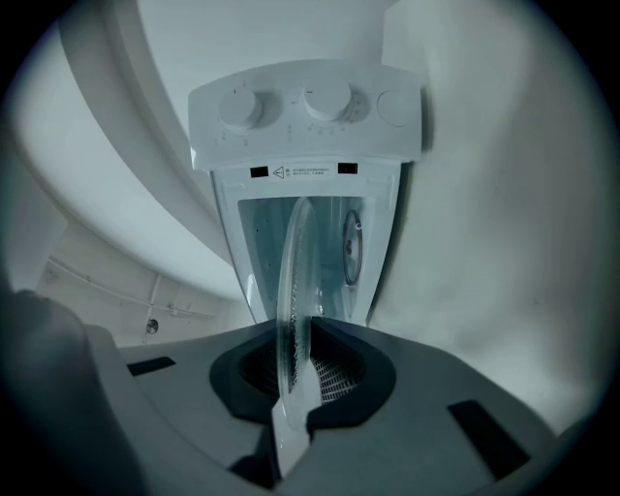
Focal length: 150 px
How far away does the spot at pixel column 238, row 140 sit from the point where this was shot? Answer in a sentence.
From the lens, the spot at pixel column 238, row 140 is about 12.0 centimeters away.

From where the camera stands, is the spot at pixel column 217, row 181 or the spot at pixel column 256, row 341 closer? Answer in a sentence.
Out of the spot at pixel column 217, row 181 and the spot at pixel column 256, row 341, closest to the camera is the spot at pixel column 256, row 341.

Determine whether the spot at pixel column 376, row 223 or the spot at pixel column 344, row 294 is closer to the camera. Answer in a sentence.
From the camera's viewpoint, the closer of the spot at pixel column 376, row 223 and the spot at pixel column 344, row 294 is the spot at pixel column 376, row 223.

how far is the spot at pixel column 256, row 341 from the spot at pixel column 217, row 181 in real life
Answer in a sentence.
The estimated distance from the spot at pixel column 256, row 341 to the spot at pixel column 217, row 181 is 19.0 centimeters.

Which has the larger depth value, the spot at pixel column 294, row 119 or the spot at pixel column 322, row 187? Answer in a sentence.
Between the spot at pixel column 294, row 119 and the spot at pixel column 322, row 187, the one lying at greater depth is the spot at pixel column 322, row 187.

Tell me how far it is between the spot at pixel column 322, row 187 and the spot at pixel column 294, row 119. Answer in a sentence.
The straight-line distance between the spot at pixel column 322, row 187 and the spot at pixel column 294, row 119 is 7.9 centimeters.

